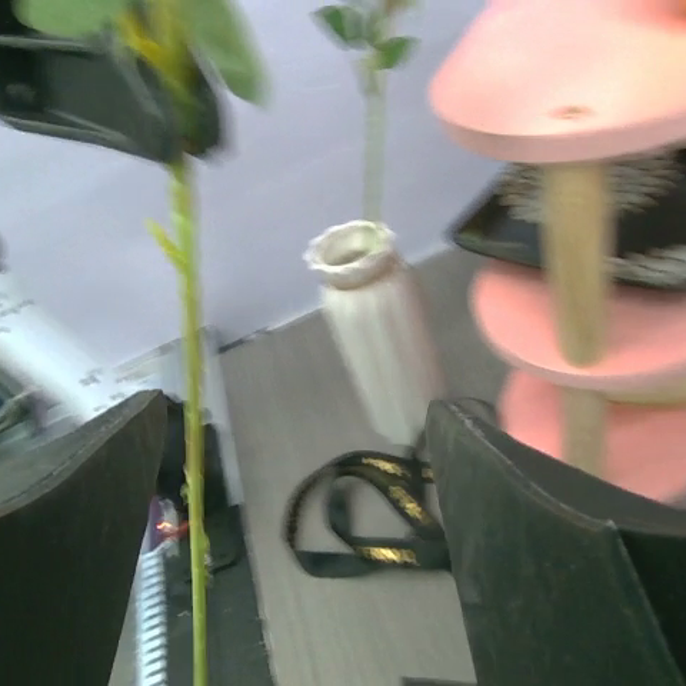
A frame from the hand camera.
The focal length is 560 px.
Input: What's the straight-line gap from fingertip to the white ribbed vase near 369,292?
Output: 324 millimeters
